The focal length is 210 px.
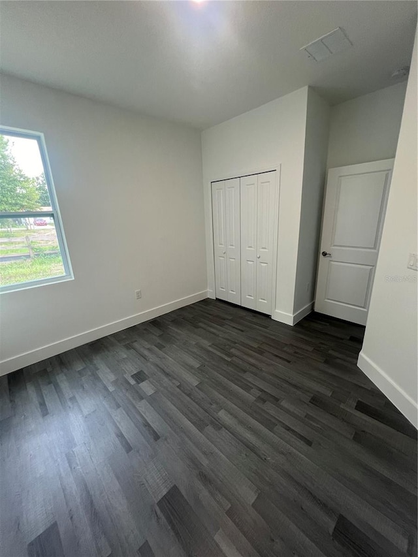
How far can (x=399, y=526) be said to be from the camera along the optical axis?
102cm

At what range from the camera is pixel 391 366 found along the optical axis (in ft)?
5.63

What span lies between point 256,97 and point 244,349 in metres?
2.89

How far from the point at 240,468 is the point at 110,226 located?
8.87 feet

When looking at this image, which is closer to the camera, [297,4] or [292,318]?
[297,4]

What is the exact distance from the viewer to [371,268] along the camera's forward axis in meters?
2.64

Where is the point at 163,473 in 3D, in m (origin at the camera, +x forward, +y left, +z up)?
(1.29, 0.28, -1.19)

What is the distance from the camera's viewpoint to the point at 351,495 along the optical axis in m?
1.15

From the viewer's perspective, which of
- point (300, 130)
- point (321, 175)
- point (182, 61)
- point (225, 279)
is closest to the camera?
point (182, 61)

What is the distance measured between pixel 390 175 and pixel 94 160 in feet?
11.1

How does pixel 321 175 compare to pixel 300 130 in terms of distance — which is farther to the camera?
pixel 321 175

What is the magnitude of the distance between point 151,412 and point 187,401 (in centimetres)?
30

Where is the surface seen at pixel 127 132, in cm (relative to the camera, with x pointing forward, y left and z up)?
(264, 101, 182)

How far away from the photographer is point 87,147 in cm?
239

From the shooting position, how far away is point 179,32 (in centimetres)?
152

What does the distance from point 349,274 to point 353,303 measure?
392 mm

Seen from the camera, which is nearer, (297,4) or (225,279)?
(297,4)

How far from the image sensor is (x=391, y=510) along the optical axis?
1.08m

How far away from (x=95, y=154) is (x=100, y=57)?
0.92 metres

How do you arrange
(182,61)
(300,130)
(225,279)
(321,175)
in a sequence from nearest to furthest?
(182,61) < (300,130) < (321,175) < (225,279)

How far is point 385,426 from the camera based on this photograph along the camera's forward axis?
1.50 metres

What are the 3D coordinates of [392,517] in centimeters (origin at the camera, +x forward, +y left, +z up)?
(106, -92, -119)

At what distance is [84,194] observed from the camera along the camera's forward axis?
2436 mm
